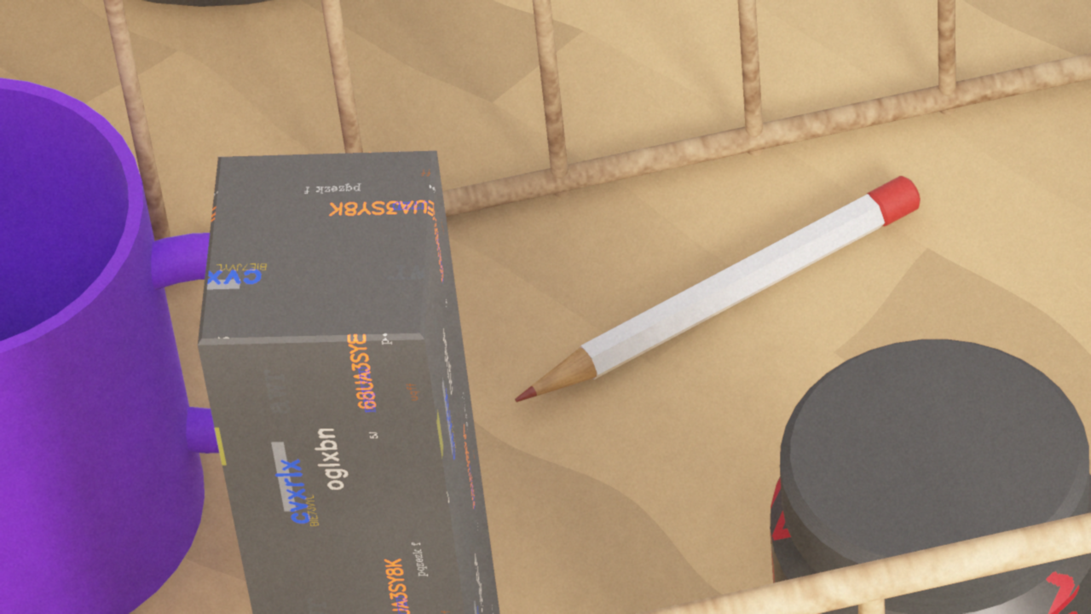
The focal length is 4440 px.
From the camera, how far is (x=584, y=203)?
3.437 feet

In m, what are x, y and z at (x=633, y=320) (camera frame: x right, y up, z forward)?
(0.020, -0.003, 1.010)

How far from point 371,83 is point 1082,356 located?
191mm

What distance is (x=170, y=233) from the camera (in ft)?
3.381

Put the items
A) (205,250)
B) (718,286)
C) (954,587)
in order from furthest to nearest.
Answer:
(718,286)
(205,250)
(954,587)

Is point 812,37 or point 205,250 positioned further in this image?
point 812,37

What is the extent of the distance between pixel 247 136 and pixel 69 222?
10.1 cm

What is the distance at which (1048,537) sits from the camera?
692 mm

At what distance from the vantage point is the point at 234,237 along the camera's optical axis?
78.6 centimetres

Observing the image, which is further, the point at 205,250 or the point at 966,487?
the point at 205,250

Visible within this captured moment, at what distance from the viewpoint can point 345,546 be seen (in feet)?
2.667

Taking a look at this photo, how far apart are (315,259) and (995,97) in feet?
1.027

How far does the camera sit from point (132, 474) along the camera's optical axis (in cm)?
95.0

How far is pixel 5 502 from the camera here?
3.063ft

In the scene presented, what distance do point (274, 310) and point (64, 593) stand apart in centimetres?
20.4

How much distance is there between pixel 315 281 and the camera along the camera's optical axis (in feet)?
2.552

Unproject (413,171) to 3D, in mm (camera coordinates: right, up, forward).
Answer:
(-24, 24, 793)
